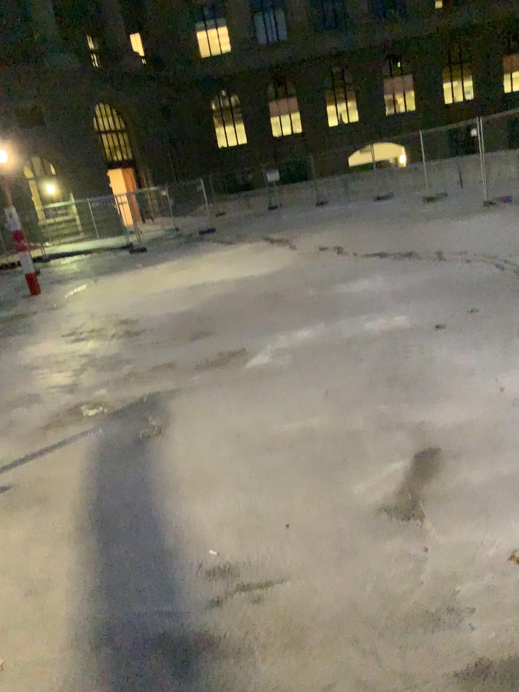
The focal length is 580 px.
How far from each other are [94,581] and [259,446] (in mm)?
1356

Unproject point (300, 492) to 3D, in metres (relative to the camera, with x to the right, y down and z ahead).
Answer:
(0.22, 0.83, 3.10)

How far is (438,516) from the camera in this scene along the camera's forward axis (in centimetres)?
267

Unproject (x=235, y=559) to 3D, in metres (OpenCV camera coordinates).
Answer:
(-0.11, 1.02, 2.65)

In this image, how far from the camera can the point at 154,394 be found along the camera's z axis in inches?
196

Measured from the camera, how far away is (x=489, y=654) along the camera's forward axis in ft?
6.47

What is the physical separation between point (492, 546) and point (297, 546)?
33.1 inches

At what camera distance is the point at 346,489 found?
3.05 m

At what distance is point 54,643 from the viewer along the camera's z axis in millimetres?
2373

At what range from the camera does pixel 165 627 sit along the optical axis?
2.35m

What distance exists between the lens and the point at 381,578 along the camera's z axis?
2.38 metres

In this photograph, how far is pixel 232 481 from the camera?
3318mm

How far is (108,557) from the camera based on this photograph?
283 cm

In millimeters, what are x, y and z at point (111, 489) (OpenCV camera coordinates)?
(-883, 904, 3451)

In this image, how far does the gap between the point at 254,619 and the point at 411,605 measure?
618mm

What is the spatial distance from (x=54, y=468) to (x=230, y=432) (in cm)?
120
